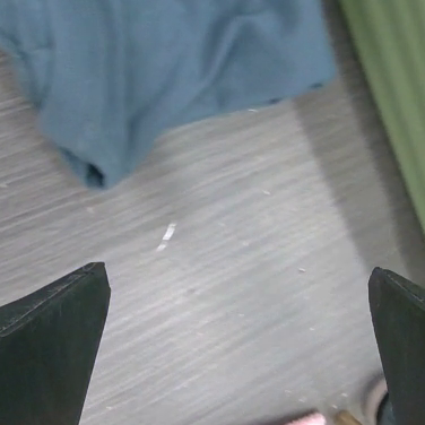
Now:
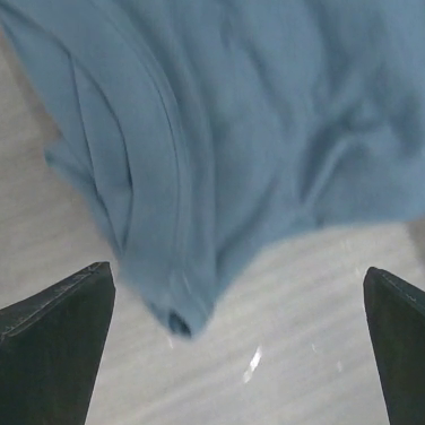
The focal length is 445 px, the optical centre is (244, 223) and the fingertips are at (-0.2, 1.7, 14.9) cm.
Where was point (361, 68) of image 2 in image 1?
out of view
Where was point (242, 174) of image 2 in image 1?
[151, 52]
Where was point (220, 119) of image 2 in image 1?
[133, 2]
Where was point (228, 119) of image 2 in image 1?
[140, 2]
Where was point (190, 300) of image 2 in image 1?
[105, 153]
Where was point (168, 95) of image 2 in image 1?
out of view
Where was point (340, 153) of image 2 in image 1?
[235, 33]
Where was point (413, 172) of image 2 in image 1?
[293, 47]
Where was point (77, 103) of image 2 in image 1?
out of view
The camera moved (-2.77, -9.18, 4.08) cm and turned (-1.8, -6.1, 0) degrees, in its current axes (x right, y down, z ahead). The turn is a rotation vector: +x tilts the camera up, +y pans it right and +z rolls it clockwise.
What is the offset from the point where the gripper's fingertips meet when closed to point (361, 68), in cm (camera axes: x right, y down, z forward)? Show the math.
In image 1: out of view, so can't triangulate
Estimated depth ~ 22.3 cm
Right of the camera = (x - centre x) * depth / focal length = (361 - 244) * 22.3 / 445 = 5.9 cm
Down from the camera = (y - centre y) * depth / focal length = (68 - 223) * 22.3 / 445 = -7.8 cm
Offset = (right, down, depth) - fingertips = (5.9, -7.8, 22.3) - (-0.2, 1.7, 14.9) = (6.1, -9.5, 7.4) cm
Would closing now pinch that exact spot? no
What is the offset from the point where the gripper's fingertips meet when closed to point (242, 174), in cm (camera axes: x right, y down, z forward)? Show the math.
In image 1: (151, 52)
Lens distortion: small
Corrected for the turn = (151, 52) rotated by (1.8, 6.1, 0) degrees = (199, 39)
Shift in y = 39 - 174 = -135 px
Pixels from centre = 39 - 223 = -184 px
Depth = (focal length * move down - pixels from centre * move ahead) / shift = (445 * (-9.18) - (-184) * 4.08) / (-135) = (-4085.1 - (-750.72)) / (-135) = -3334.38 / (-135) = 24.7 cm
Right of the camera = (x - centre x) * depth / focal length = (242 - 244) * 24.7 / 445 = -0.1 cm
Down from the camera = (y - centre y) * depth / focal length = (174 - 223) * 24.7 / 445 = -2.7 cm
Offset = (right, down, depth) - fingertips = (-0.1, -2.7, 24.7) - (-0.2, 1.7, 14.9) = (0.1, -4.4, 9.8) cm
Would closing now pinch that exact spot? no
